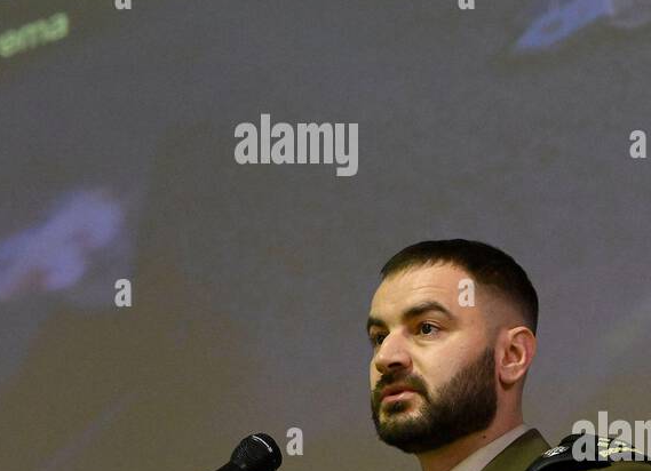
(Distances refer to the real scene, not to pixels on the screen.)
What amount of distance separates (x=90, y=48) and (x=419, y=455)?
1.46 m

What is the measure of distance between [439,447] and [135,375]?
1042 mm

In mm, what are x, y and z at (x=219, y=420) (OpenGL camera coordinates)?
(-213, -370, -3219)

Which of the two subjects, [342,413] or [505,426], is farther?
[342,413]

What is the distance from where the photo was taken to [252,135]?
338cm

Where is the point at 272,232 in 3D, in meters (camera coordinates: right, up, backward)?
(-0.11, 0.01, -3.29)

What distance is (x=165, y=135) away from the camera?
3422mm

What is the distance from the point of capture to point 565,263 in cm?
308

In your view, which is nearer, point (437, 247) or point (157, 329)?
point (437, 247)

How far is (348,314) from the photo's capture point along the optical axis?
10.5 ft

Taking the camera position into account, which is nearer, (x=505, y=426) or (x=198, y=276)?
(x=505, y=426)

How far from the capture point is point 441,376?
2421 mm

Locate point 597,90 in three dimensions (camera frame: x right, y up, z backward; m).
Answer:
(0.54, 0.28, -3.16)

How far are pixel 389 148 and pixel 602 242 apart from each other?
48 centimetres

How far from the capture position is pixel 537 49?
3.22 metres

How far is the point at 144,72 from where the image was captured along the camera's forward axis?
3.47 m

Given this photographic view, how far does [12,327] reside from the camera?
11.2 feet

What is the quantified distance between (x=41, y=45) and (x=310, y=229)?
79cm

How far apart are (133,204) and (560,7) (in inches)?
38.5

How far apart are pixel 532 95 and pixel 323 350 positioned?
656 millimetres

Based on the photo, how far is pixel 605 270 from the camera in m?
3.06
